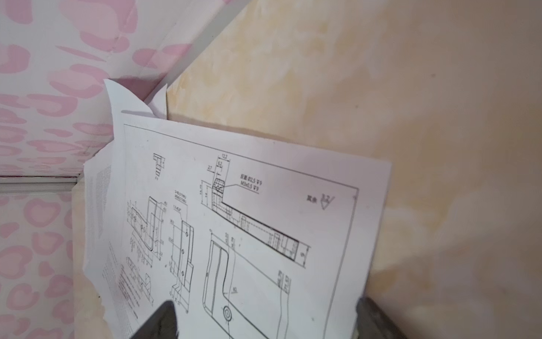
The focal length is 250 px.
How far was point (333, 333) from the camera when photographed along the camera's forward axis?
0.11 metres

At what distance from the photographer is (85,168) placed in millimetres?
482

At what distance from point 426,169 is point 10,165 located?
28.82 inches

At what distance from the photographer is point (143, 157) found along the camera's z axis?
25.7 centimetres

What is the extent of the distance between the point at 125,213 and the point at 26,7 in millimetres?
201

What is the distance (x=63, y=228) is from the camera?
0.66 metres

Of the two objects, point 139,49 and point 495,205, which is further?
point 139,49

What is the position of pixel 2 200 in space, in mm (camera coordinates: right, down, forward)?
(-655, 71, 591)

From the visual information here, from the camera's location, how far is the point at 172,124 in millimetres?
209

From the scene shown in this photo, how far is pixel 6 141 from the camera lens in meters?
0.39

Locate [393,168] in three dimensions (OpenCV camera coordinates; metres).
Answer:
(0.044, 0.000, 0.091)

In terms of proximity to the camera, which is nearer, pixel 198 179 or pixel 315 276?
pixel 315 276

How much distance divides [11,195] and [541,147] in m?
0.90

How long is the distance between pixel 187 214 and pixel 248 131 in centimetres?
8.8

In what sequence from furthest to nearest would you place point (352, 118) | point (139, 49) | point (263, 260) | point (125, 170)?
point (125, 170)
point (139, 49)
point (263, 260)
point (352, 118)

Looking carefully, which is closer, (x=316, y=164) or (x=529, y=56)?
(x=529, y=56)

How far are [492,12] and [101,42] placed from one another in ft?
0.87

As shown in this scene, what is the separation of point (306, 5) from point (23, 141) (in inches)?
19.83

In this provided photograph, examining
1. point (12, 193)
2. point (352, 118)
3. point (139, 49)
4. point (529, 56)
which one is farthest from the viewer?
point (12, 193)

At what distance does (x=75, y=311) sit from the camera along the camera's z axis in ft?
1.88

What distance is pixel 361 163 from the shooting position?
10.0cm

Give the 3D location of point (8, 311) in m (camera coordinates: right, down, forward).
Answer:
(-0.617, 0.312, 0.567)

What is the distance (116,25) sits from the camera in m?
0.20
